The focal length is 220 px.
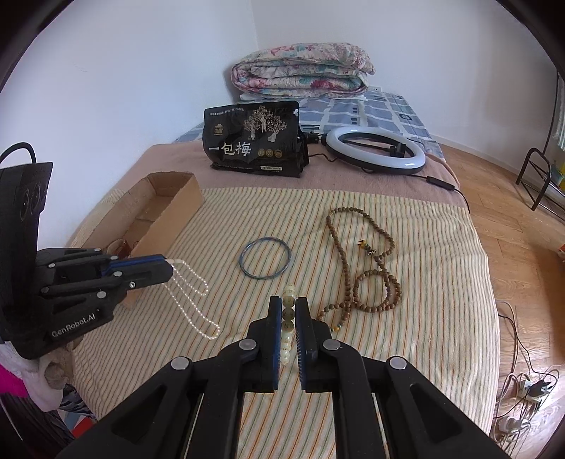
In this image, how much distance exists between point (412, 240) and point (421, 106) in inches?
58.03

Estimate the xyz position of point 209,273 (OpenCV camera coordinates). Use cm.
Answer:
(-10.4, 4.0, 28.9)

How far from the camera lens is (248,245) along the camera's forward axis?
1.022 feet

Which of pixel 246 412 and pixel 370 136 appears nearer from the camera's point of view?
pixel 246 412

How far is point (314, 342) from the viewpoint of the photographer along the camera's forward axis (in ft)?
0.266

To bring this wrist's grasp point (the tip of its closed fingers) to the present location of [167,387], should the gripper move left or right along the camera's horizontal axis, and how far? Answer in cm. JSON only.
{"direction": "left", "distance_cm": 3.9}

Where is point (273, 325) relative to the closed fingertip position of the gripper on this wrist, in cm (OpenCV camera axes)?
(-0.7, 0.2, -3.0)

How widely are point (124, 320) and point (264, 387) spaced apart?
0.304m

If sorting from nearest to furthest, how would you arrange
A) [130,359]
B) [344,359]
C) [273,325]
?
[344,359] → [273,325] → [130,359]

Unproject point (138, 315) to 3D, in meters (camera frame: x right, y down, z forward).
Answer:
(-0.213, 0.102, 0.254)

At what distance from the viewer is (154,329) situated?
0.789 ft

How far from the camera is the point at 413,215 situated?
316 millimetres

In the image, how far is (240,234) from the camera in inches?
13.03

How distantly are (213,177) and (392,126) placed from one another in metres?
0.639

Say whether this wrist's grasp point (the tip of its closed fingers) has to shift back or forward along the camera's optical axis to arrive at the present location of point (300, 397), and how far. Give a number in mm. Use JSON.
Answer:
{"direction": "forward", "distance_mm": 52}

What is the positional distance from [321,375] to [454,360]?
233 mm

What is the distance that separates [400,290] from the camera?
0.780 feet

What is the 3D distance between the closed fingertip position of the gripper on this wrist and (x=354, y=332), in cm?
13.2

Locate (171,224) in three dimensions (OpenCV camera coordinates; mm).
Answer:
(-183, -34, 320)

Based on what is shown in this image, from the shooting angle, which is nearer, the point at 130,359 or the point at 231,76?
the point at 130,359

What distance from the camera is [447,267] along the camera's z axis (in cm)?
24.5

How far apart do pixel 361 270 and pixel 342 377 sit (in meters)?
0.222

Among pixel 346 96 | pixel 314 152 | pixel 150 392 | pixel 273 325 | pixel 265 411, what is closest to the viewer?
pixel 150 392

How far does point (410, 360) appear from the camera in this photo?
187 millimetres

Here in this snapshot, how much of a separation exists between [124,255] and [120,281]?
0.267 meters

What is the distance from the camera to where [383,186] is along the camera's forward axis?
0.377 m

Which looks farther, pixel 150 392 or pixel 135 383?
pixel 135 383
